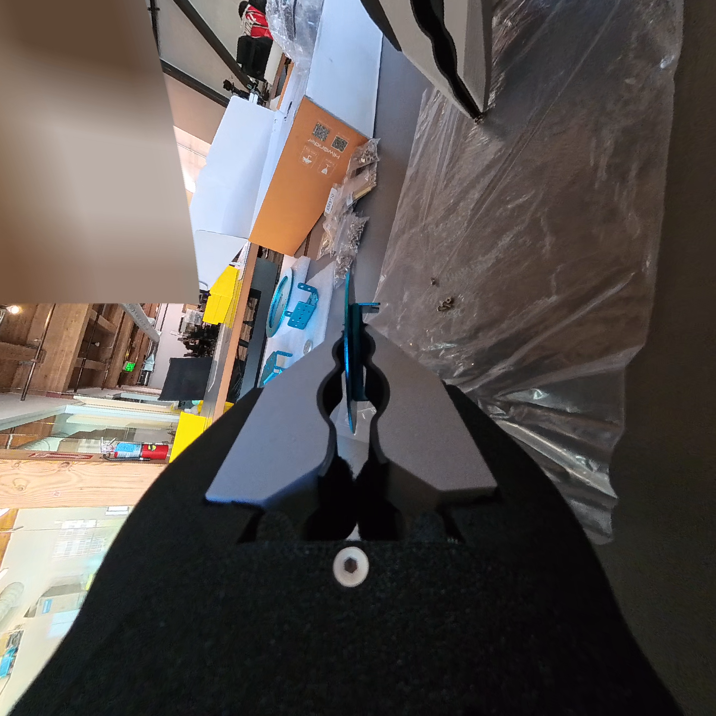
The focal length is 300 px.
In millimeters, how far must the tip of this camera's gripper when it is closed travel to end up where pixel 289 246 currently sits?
462

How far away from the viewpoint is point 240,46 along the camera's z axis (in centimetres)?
312.5

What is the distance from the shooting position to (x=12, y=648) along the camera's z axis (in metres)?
2.873

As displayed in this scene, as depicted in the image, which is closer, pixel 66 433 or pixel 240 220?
pixel 240 220

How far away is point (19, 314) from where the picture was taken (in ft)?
16.193

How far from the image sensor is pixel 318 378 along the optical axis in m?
0.098

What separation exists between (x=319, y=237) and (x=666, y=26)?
15.68 inches

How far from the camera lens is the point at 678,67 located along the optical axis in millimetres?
112

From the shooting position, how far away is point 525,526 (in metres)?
0.059

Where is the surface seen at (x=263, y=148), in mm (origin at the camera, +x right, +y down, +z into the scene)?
(-220, -486, 696)

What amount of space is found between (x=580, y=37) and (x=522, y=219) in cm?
9.1

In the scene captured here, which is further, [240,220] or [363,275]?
[240,220]

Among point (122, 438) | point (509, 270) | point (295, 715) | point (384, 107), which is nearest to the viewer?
point (295, 715)

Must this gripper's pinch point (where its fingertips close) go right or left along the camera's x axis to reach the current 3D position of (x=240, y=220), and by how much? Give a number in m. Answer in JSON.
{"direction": "left", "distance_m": 0.264}

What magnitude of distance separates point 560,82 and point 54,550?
4.883 meters

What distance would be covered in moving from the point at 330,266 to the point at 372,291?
12.2 cm

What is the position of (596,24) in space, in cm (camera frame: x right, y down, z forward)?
(11.4, -16.0, 14.4)

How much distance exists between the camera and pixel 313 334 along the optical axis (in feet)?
1.260

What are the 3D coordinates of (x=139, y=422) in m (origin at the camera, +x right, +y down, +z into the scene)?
(-3.581, 1.059, 4.918)

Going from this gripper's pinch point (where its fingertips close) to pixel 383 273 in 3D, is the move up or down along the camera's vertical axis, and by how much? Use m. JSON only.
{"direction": "up", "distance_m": 0.057}

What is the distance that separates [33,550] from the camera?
305.1cm

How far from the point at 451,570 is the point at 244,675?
3.2cm

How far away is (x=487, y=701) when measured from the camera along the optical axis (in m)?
0.038

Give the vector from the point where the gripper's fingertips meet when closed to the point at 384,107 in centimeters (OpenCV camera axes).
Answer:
(3.1, -27.8, 19.8)

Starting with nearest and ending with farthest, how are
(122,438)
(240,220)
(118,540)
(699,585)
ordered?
1. (118,540)
2. (699,585)
3. (240,220)
4. (122,438)

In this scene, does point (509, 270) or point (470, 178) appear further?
point (470, 178)

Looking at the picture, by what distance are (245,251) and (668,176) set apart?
1.416 meters
